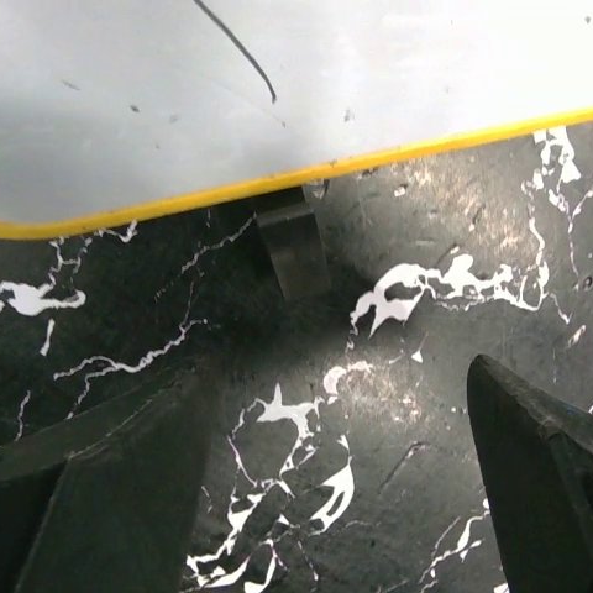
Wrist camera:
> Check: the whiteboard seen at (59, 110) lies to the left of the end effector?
yes
